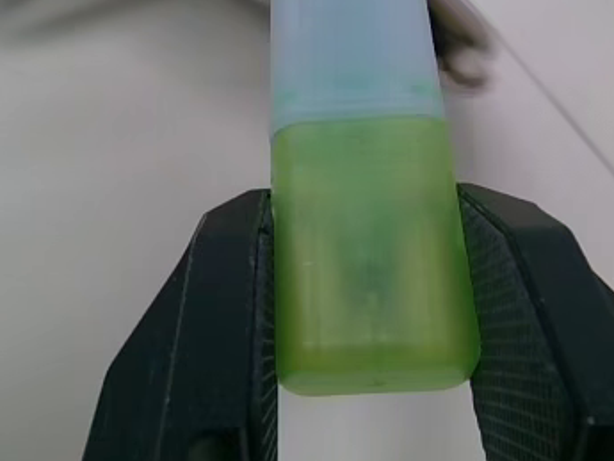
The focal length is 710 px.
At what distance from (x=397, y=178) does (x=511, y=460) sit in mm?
35

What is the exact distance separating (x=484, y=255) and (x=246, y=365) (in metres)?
0.033

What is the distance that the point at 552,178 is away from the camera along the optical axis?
296 mm

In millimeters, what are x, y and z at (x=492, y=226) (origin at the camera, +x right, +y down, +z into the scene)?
(21, -1, 81)

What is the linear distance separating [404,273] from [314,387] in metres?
0.017

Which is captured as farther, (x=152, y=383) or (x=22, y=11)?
(x=22, y=11)

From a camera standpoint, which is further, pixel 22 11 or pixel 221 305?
pixel 22 11

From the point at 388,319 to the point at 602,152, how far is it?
0.881 ft

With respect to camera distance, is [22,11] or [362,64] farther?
[22,11]

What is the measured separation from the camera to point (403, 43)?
10.1cm

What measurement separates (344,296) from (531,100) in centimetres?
26.3

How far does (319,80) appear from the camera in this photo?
0.098 metres

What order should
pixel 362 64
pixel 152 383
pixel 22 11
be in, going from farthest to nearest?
pixel 22 11 > pixel 362 64 > pixel 152 383

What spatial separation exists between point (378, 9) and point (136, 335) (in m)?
0.063

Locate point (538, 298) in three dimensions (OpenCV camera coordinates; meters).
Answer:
(0.022, 0.006, 0.068)

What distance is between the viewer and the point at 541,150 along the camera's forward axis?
0.993 ft

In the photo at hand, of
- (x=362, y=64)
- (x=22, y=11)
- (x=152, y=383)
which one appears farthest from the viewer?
(x=22, y=11)

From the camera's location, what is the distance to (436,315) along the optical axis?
8.3 centimetres

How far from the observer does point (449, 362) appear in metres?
0.082

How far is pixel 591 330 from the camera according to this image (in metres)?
0.065

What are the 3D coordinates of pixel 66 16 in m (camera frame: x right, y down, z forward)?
(-0.083, -0.073, 0.234)

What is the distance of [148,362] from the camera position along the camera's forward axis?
65 millimetres

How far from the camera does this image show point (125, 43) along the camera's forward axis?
237 millimetres
